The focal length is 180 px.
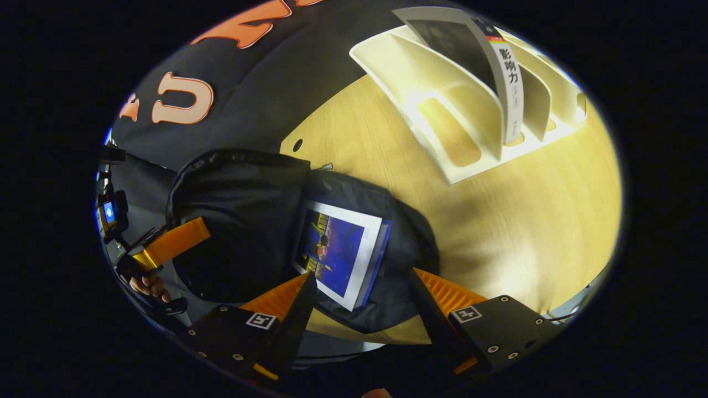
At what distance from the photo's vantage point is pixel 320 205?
317mm

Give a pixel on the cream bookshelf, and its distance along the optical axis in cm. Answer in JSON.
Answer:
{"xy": [453, 105], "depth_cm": 23.5}

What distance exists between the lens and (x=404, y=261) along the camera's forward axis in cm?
22.0

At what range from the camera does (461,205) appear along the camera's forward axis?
20.4cm

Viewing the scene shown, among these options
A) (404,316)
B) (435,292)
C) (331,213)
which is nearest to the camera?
(435,292)

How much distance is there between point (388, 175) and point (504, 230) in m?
0.209

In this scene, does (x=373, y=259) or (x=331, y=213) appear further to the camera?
(x=331, y=213)

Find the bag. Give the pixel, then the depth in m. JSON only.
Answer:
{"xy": [243, 215], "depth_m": 0.194}

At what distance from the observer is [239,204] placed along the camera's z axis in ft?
0.609

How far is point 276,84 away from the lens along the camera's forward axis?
391 millimetres

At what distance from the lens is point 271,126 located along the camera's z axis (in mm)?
591

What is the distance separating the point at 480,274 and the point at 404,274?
0.104 m

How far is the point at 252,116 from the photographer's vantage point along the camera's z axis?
0.498 m

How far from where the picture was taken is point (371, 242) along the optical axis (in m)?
0.238

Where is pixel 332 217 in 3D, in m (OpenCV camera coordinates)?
(-0.039, 0.025, 0.296)

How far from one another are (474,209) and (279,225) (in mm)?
274

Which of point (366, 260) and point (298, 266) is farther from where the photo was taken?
point (298, 266)

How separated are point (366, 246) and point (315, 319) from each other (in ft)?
0.933

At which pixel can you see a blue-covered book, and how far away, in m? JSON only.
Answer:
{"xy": [340, 251], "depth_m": 0.274}

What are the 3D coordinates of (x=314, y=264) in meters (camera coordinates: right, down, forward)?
(-0.078, 0.127, 0.308)
